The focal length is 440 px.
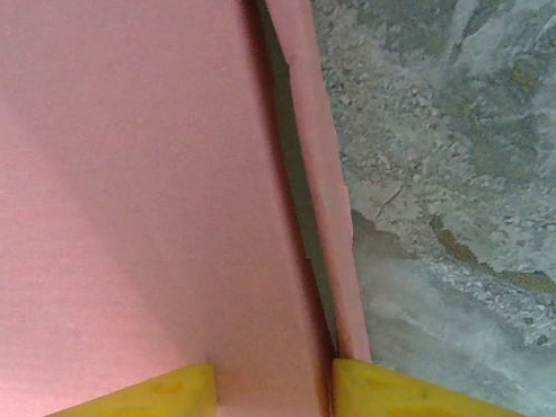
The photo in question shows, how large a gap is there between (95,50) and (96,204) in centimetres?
3.6

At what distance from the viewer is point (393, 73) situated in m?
0.092

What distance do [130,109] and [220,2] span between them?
2.9cm

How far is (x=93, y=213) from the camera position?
0.348ft

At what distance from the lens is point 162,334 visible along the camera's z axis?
0.378ft

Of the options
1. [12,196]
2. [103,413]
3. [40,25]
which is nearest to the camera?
[103,413]

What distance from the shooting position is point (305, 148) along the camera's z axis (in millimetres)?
91

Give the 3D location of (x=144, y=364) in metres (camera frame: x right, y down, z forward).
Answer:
(-0.038, 0.045, 0.124)

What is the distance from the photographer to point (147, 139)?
93mm

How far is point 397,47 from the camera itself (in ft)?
0.293

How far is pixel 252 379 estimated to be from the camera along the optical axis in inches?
4.28

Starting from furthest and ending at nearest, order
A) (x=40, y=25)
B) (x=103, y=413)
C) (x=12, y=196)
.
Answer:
(x=12, y=196)
(x=40, y=25)
(x=103, y=413)

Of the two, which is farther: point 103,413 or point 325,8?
point 325,8

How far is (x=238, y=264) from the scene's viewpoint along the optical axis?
0.097m

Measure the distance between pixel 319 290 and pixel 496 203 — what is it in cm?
4.4

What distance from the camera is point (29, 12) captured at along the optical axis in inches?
3.52

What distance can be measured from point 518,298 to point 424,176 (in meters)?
0.039

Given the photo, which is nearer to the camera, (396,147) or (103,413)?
(103,413)

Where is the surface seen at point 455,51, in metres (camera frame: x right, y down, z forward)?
(0.035, -0.031, 0.087)

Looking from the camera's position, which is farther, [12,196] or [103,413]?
[12,196]

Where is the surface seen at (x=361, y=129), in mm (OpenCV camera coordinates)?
(19, -18, 99)

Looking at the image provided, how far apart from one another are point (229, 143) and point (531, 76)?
2.35 inches
